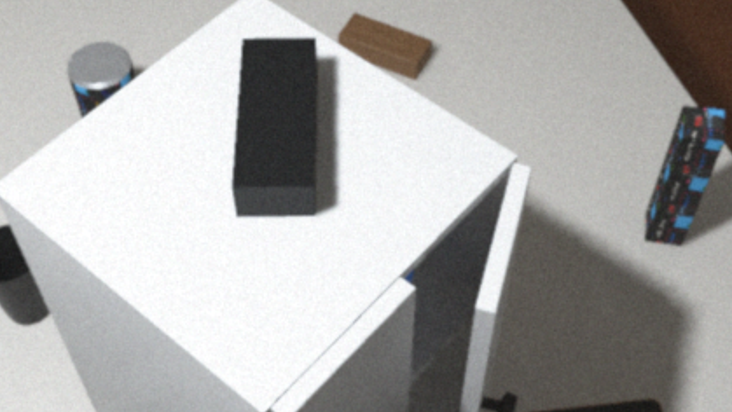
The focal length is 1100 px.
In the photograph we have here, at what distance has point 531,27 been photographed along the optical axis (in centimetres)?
144.8

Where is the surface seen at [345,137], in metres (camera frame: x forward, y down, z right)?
(0.837, -0.052, -0.016)

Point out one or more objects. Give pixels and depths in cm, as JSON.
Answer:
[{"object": "box", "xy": [683, 175], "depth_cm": 114.4}, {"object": "block", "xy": [385, 46], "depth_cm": 138.5}]

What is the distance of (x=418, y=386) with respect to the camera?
1.130 meters

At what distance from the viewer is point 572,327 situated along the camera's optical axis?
118.3 centimetres

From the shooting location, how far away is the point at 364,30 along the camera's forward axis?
140.1 cm

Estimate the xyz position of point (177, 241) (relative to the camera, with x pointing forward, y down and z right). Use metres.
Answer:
(0.780, 0.025, -0.134)

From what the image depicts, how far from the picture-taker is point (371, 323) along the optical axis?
0.741 m

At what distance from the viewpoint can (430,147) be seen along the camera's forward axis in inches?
32.69

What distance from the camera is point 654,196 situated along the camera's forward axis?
1225 mm

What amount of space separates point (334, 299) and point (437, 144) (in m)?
0.156

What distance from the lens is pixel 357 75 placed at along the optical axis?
2.866ft
